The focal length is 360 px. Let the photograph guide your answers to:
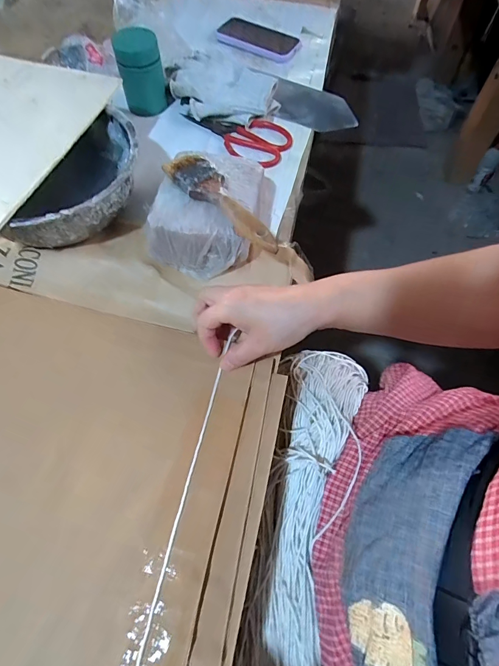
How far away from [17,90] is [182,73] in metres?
0.25

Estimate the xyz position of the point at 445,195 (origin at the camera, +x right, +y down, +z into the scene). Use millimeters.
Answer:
(801, -560, 1468)

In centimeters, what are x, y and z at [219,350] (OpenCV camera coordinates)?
(-3.0, 1.7, 35.9)

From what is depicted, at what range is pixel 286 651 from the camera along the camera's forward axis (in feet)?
1.11

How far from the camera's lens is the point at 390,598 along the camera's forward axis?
10.10 inches

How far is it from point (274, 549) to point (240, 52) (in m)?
0.80

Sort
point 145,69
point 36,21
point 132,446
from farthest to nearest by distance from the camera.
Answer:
point 36,21 > point 145,69 > point 132,446

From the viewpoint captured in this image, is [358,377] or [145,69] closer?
[358,377]

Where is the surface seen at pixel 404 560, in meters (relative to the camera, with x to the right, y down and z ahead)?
(0.112, 0.165, 0.260)

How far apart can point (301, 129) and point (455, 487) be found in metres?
0.54

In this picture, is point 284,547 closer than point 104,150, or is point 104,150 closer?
point 284,547

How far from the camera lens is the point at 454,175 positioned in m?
1.41

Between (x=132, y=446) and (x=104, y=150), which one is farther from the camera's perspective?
(x=104, y=150)

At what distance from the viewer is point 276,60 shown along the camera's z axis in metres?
0.66

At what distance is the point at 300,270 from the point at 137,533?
0.32 meters

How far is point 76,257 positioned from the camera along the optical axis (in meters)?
0.43

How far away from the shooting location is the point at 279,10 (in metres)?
0.74

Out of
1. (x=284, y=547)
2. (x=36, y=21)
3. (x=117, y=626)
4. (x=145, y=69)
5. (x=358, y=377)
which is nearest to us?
(x=117, y=626)

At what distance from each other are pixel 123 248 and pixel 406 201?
139.3 cm

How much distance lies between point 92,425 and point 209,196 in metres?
0.26

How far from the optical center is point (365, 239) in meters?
1.40

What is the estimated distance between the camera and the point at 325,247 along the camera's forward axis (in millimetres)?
1393

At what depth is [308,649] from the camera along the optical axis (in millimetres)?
337
